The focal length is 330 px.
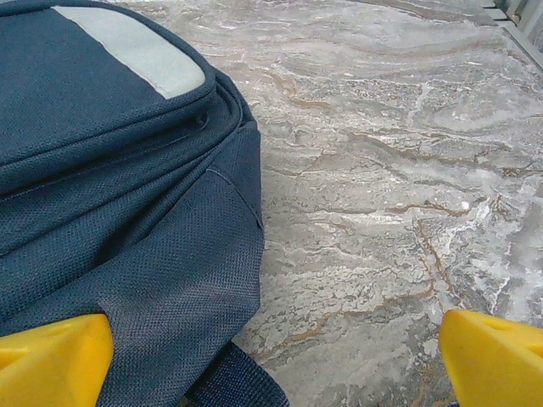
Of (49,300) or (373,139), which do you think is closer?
(49,300)

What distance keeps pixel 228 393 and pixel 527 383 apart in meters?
0.09

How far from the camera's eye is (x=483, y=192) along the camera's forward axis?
19.1 centimetres

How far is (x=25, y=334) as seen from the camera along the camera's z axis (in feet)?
0.26

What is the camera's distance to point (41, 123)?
112 millimetres

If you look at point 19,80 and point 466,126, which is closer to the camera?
point 19,80

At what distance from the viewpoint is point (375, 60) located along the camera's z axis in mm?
276

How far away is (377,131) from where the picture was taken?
0.22m

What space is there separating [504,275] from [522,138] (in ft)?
0.36

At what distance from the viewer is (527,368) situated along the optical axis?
2.51 inches

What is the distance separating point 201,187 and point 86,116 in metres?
0.05

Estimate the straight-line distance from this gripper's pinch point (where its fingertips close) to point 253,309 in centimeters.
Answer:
3.0

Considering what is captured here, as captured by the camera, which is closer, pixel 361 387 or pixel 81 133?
pixel 81 133

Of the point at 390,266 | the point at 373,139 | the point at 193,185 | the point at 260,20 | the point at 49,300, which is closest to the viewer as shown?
the point at 49,300

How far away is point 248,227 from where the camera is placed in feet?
0.43

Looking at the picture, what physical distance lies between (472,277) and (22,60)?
22.6cm

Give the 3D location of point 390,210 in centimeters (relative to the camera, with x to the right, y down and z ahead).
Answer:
(6.6, 0.4, 18.4)

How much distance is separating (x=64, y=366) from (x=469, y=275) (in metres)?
0.17

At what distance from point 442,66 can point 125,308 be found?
292 millimetres

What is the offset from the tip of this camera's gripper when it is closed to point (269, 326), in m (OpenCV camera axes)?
(-0.003, 0.019, 0.054)

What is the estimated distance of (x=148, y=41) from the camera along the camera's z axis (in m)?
0.16

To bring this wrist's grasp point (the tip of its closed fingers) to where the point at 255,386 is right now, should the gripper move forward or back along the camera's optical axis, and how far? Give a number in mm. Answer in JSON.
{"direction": "forward", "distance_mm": 26}

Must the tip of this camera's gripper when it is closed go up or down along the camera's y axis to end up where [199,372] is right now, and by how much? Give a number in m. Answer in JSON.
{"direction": "down", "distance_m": 0.022}

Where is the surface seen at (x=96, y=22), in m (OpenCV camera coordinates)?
(-0.091, -0.093, 0.168)

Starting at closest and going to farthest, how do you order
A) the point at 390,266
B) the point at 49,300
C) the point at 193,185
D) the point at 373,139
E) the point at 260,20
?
the point at 49,300 < the point at 193,185 < the point at 390,266 < the point at 373,139 < the point at 260,20

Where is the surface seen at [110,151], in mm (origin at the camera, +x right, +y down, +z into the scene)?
(-57, -18, 115)

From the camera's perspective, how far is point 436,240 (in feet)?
0.56
